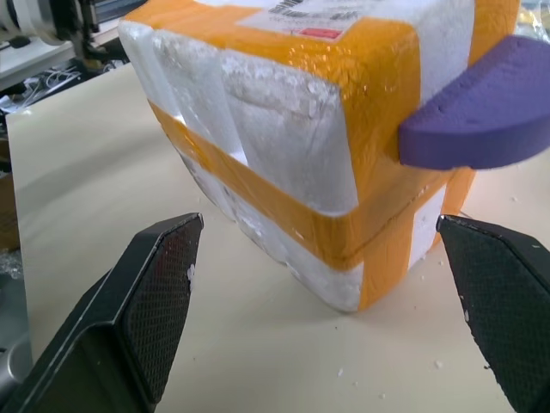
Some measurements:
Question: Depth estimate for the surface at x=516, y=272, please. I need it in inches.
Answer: Somewhere near 2.7 in.

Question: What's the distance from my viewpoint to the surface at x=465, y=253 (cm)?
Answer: Close to 8.9 cm.

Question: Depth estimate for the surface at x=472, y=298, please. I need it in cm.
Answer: Somewhere near 8.5 cm.

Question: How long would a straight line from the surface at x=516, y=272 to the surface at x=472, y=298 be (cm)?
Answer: Roughly 1.9 cm.

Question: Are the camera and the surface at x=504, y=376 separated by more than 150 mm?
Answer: no

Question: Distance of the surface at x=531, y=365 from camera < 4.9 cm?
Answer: no

